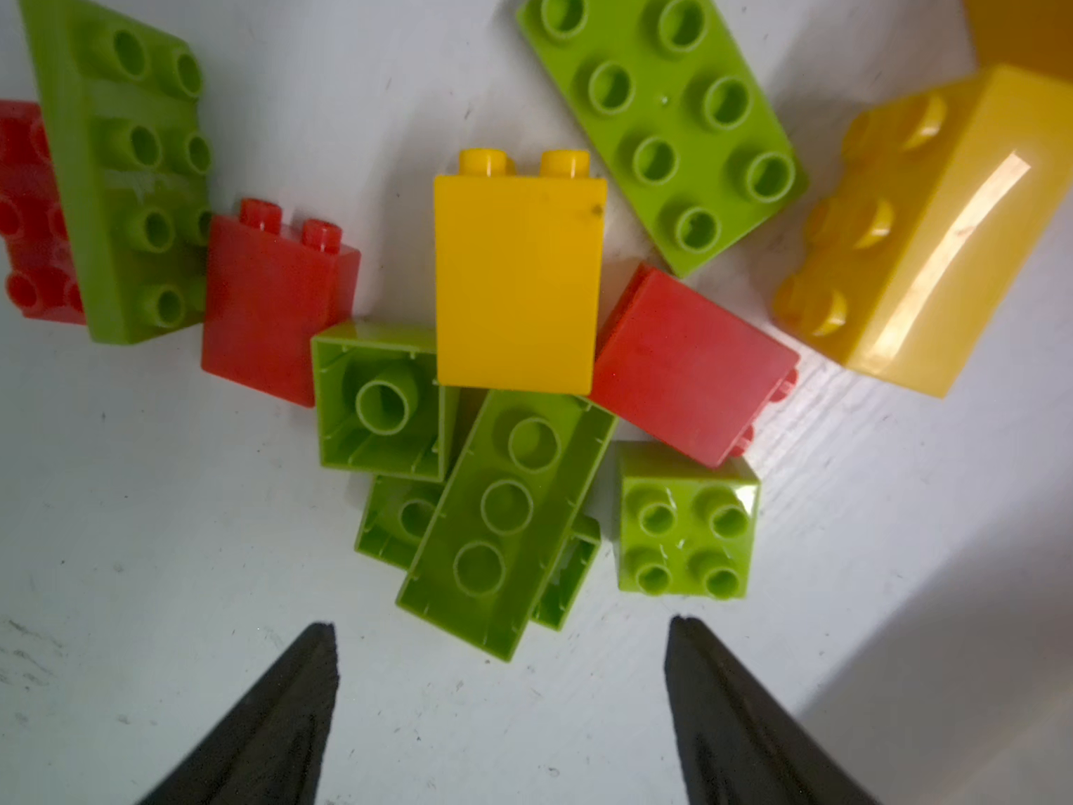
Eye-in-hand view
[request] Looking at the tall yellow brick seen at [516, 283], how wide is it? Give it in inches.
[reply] 1.2
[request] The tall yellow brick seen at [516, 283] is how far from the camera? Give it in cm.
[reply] 9.0
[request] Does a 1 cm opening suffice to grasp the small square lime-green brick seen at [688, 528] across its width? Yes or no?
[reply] No.
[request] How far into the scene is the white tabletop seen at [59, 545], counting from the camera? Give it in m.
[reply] 0.172
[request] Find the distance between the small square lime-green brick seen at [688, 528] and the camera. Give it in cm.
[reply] 11.6
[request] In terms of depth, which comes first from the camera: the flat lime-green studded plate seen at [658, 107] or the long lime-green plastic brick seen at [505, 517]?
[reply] flat lime-green studded plate
